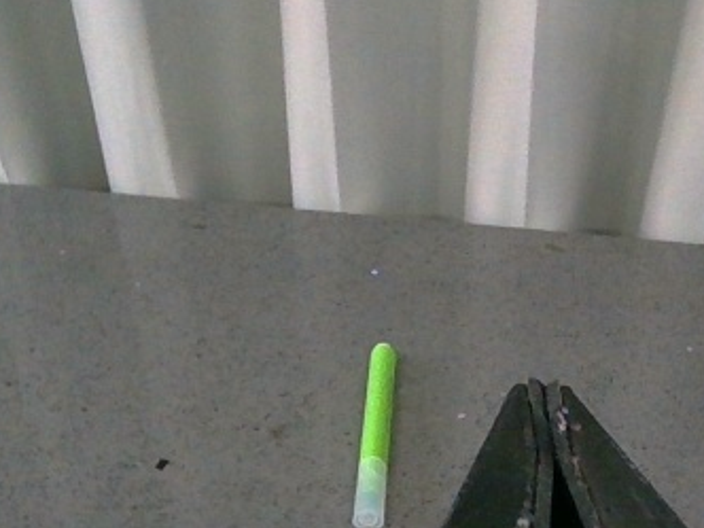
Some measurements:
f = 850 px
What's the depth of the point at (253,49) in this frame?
around 27 inches
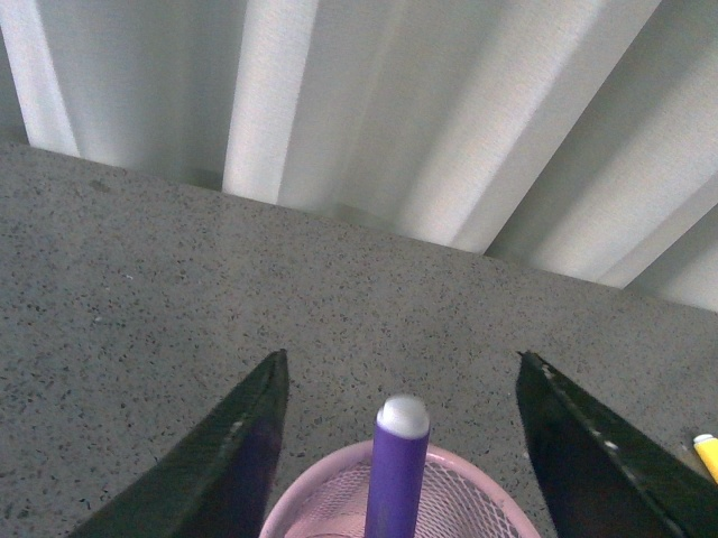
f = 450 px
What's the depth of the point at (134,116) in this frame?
around 12 inches
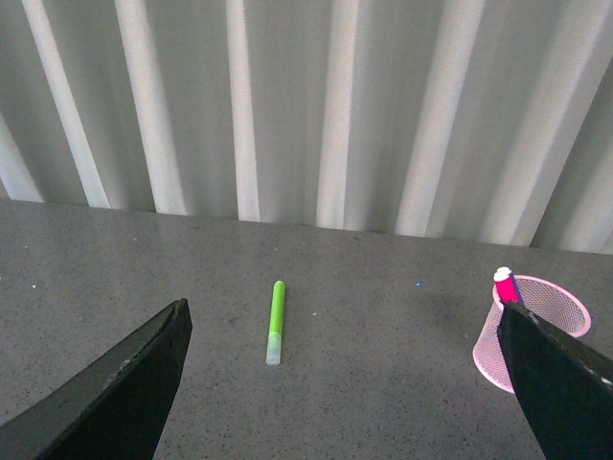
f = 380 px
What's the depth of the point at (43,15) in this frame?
around 21 inches
